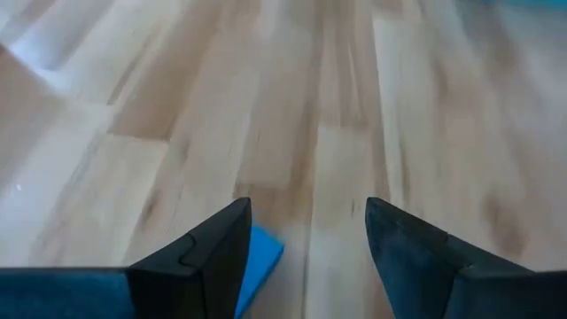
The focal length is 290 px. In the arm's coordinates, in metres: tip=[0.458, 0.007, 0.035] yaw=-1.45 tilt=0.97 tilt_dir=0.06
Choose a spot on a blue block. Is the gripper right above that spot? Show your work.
Blue block: at (260, 267)
Where the gripper would land: (298, 248)
Offset right in the picture ~ -0.019 m
Offset up in the picture ~ -0.012 m
Picture right, in the arm's axes = (cos(yaw), sin(yaw)) = (cos(-1.45), sin(-1.45)) = (0.121, -0.993)
Picture up, in the arm's axes = (-sin(yaw), cos(yaw)) = (0.993, 0.121)
Move = offset right * picture right + offset up * picture up = -0.019 * (0.121, -0.993) + (-0.012) * (0.993, 0.121) = (-0.014, 0.017) m
Target = tip + move = (0.458, 0.007) + (-0.014, 0.017) = (0.444, 0.024) m
Distance to move = sqrt((-0.014)**2 + 0.017**2) = 0.022 m
Lined up (within 0.02 m)? 0.022 >= 0.02, so no
